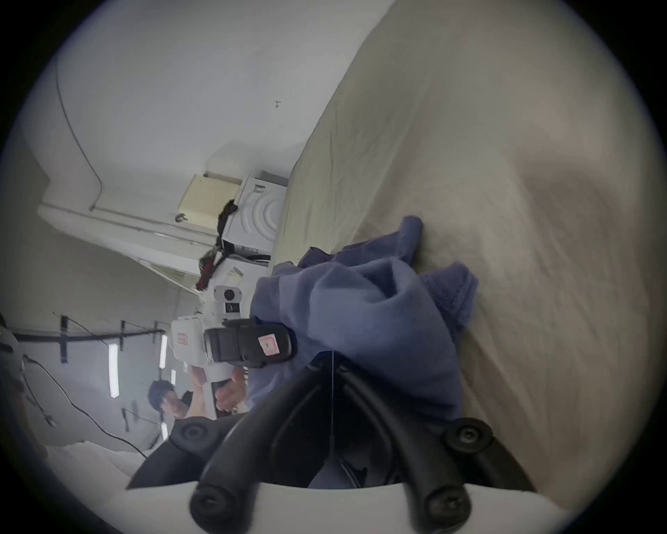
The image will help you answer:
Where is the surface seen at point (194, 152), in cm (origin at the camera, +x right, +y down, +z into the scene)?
(-113.6, -93.8, 116.1)

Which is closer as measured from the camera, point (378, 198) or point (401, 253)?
point (401, 253)

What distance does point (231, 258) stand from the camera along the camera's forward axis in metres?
1.11

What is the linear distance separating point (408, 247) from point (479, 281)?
46 millimetres

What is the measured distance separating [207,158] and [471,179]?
182.5 cm

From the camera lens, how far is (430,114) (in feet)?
0.34

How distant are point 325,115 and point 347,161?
62.0cm

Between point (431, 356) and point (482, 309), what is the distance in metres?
0.03

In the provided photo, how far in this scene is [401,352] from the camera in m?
0.07

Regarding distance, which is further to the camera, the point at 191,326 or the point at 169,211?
the point at 169,211

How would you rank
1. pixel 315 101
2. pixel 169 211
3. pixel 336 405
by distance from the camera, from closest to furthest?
1. pixel 336 405
2. pixel 315 101
3. pixel 169 211

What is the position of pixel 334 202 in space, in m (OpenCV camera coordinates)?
(0.001, -0.089, 0.260)

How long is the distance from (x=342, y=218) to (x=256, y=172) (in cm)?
156.3

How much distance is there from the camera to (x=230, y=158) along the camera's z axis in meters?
1.28

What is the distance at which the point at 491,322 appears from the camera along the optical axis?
0.06 metres

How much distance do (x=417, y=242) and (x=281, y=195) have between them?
1.44 m

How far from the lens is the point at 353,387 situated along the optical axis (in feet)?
0.24

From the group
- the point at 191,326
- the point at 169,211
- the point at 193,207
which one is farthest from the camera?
the point at 169,211

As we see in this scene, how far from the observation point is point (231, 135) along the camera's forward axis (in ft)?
3.46

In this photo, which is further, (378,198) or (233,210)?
(233,210)

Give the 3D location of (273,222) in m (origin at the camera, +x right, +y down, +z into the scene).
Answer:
(-0.412, -0.307, 1.293)

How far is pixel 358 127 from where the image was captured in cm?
23.7

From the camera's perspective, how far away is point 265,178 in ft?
4.96
